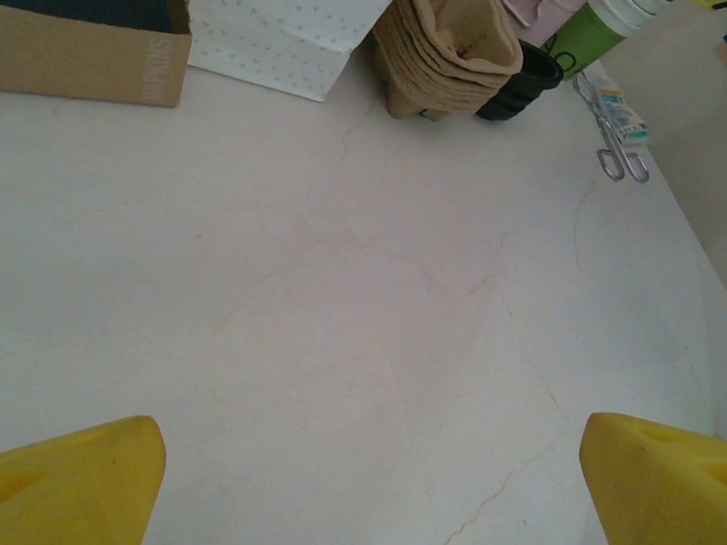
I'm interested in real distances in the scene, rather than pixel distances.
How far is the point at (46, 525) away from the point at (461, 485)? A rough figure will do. 27cm
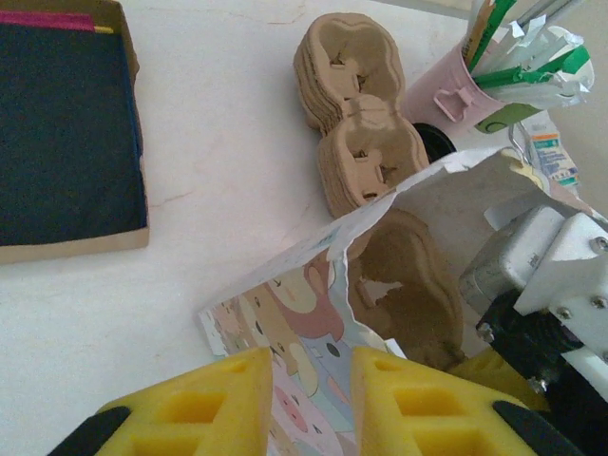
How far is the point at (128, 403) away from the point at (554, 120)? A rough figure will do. 86cm
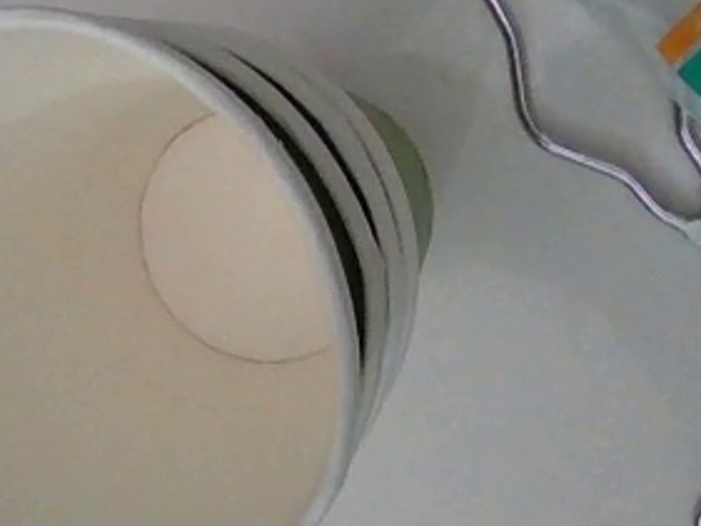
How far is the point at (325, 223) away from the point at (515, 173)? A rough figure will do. 14cm
